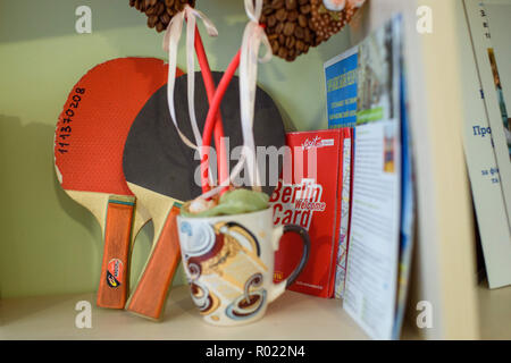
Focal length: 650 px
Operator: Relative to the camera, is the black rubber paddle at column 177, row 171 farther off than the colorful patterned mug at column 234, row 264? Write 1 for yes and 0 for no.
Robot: 1
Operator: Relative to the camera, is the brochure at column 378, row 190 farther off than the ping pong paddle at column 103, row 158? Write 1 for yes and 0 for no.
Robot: 0
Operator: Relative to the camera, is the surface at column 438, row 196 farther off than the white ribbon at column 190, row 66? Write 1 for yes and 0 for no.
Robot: 0
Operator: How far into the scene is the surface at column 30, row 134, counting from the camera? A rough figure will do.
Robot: 66 centimeters
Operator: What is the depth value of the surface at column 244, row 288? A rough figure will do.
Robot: 55 centimeters
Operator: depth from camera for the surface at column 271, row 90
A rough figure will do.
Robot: 69 centimeters
